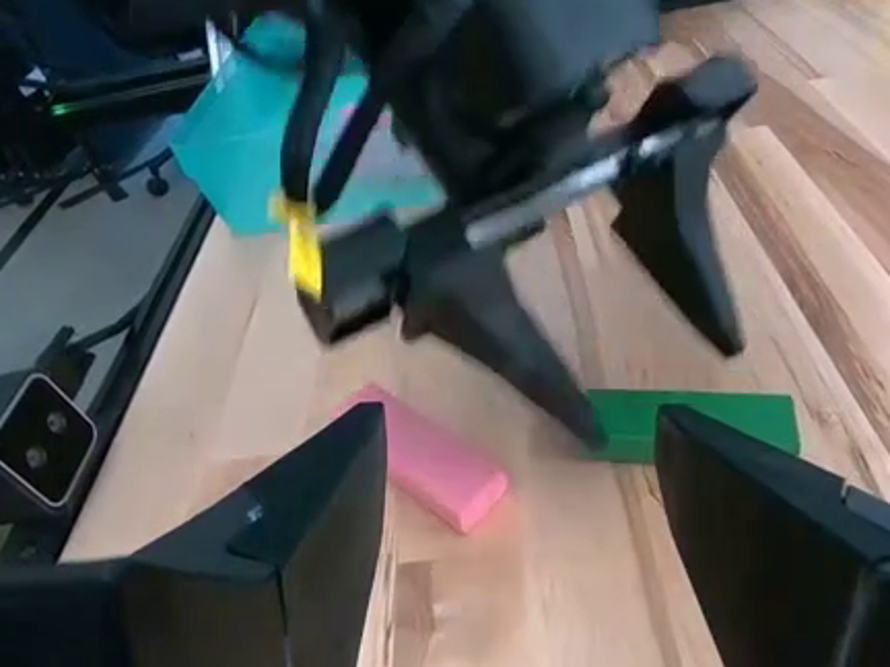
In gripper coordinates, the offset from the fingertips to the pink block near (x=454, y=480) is 18 mm left, 86 mm down and 110 mm forward.
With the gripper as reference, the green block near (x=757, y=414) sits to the right.
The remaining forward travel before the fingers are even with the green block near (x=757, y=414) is 113 mm.
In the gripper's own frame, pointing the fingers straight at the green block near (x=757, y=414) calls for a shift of 89 mm right and 60 mm down.
